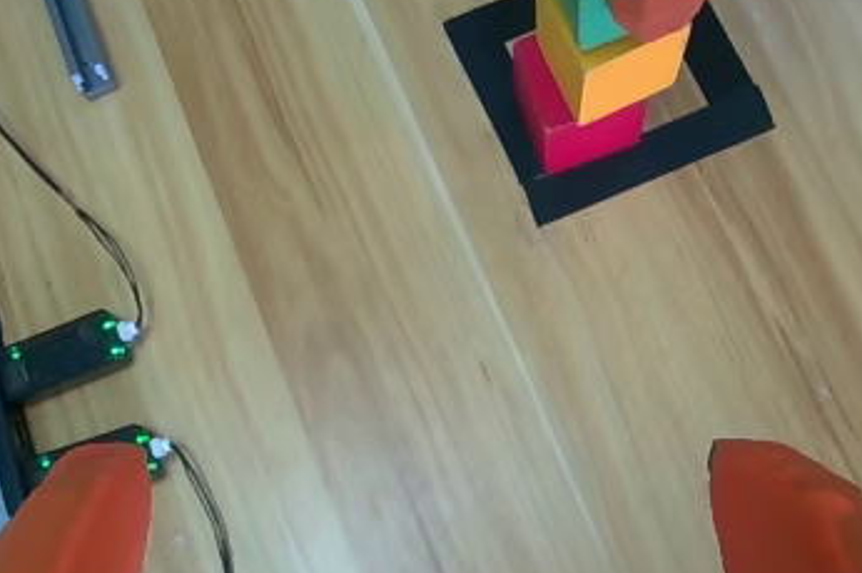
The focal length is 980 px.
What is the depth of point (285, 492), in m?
0.398
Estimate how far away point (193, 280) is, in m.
0.418
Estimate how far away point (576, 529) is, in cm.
37.8
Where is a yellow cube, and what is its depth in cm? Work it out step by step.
Location: (629, 71)
Endpoints: (542, 45), (670, 86)
Span in the image = √((670 - 542)² + (86 - 45)²) = 134 px
True span ≈ 4.9 cm
Distance = focal length · true span / span in the image = 980 · 4.9 / 134 = 35.8 cm
